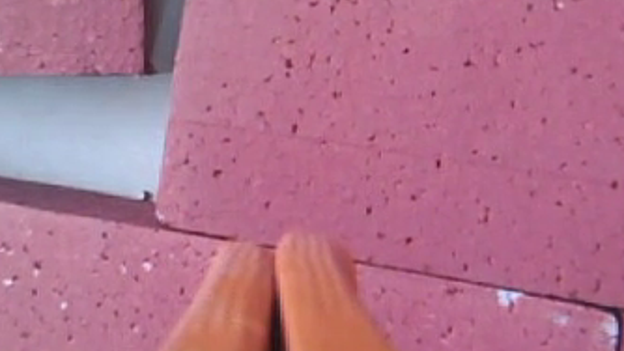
[INFO] the brick seen at (x=540, y=42) left-right relation to gripper: right
